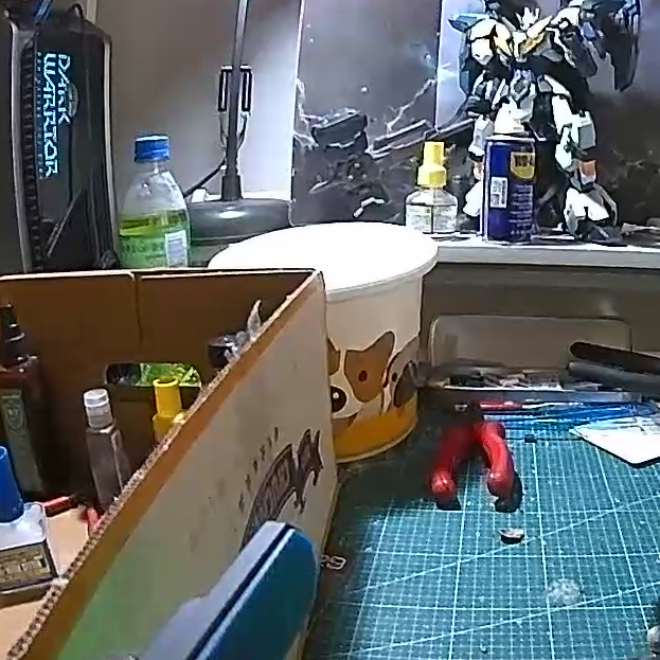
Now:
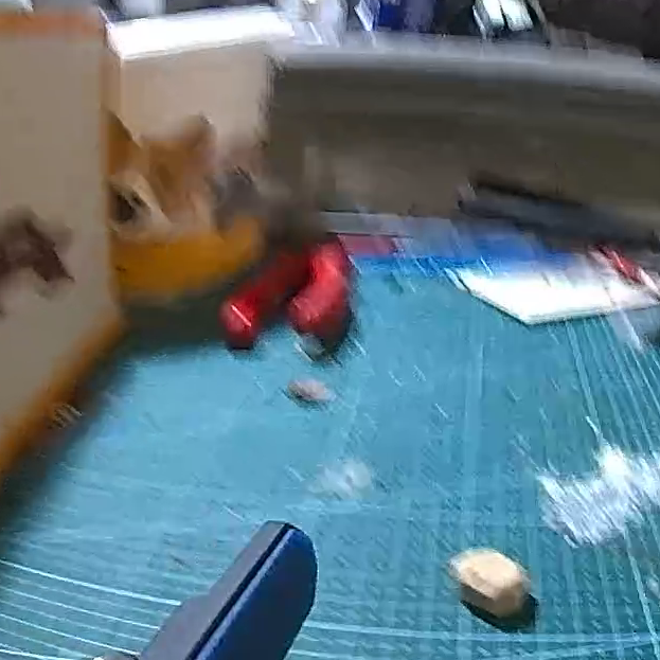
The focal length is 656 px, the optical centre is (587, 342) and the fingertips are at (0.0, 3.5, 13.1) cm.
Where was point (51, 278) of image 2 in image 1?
[317, 470]
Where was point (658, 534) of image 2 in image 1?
out of view
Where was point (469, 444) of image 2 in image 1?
[624, 558]
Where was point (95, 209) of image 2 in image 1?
[327, 410]
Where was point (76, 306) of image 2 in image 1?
[325, 482]
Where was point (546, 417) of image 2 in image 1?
out of view
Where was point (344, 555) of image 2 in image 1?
[577, 635]
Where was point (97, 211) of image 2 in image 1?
[328, 411]
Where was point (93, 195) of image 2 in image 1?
[327, 401]
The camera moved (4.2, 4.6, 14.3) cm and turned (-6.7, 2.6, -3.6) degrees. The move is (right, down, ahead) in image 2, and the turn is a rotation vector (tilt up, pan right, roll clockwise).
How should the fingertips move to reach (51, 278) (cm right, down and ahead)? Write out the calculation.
In image 1: (317, 470)
Lens distortion: too large to triangulate
Depth ≈ 19.2 cm
Right of the camera ≈ -21.0 cm
Down from the camera ≈ -2.5 cm
From the fingertips = (right, down, depth) - fingertips = (-21.0, -2.5, 19.2) - (0.0, 3.5, 13.1) = (-21.0, -6.0, 6.1) cm
If I closed now, would that point be between the fingertips? no
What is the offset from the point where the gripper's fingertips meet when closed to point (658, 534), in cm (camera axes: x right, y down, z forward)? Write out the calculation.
In image 1: out of view, so can't triangulate
Depth ≈ 19.7 cm
Right of the camera ≈ 2.2 cm
Down from the camera ≈ 6.0 cm
From the fingertips = (right, down, depth) - fingertips = (2.2, 6.0, 19.7) - (0.0, 3.5, 13.1) = (2.2, 2.5, 6.6) cm
If I closed now, would that point be between the fingertips? no
